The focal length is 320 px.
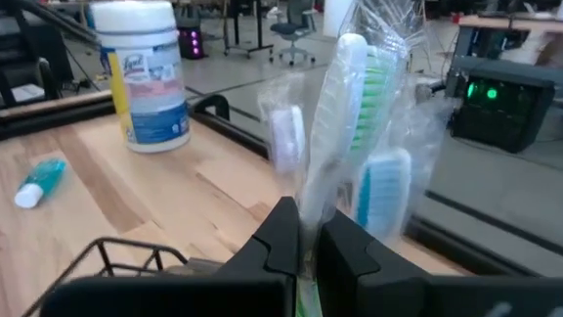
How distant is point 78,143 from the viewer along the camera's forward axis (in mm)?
529

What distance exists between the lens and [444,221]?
1.687 meters

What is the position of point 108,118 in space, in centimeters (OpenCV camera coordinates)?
(-34.2, -7.9, 62.0)

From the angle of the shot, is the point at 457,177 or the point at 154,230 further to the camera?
the point at 457,177

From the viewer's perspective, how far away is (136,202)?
38.9 centimetres

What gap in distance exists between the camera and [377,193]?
11.9 centimetres

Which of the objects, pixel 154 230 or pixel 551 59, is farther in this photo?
pixel 551 59

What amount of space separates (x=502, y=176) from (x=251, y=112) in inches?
80.99

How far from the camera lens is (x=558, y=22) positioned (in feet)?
6.842

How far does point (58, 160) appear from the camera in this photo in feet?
1.452

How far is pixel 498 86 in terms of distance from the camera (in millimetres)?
2347

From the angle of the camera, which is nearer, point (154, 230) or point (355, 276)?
point (355, 276)

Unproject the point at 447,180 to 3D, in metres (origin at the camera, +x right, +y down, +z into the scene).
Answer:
(1.054, 0.140, 2.043)

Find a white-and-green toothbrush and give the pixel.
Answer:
(337, 107)

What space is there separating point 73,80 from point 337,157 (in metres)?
4.280

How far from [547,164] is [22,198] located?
9.254 feet

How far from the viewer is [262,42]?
17.323 feet

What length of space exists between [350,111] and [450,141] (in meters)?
2.776
